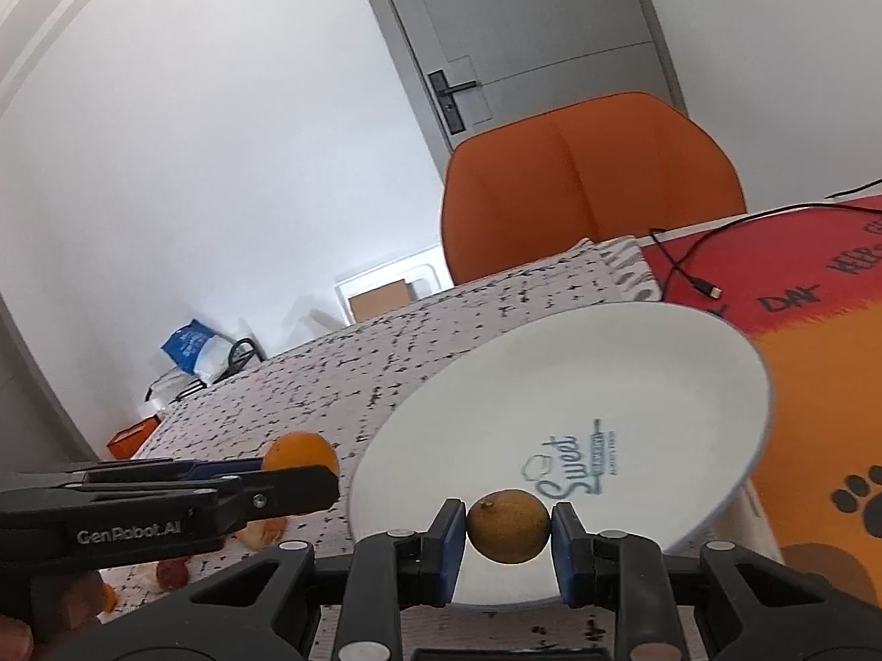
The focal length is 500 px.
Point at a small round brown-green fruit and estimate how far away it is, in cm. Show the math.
Position in the image: (506, 522)
Endpoints: (508, 490), (508, 563)
Size in the image = 563 − 490 = 73 px
Physical size ≈ 1.9 cm
Distance from the camera = focal length × physical size ÷ size in the image = 500 × 1.9 ÷ 73 = 13.0 cm
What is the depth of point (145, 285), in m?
1.764
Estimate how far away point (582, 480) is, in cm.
23.2
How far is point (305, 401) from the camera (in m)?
0.441
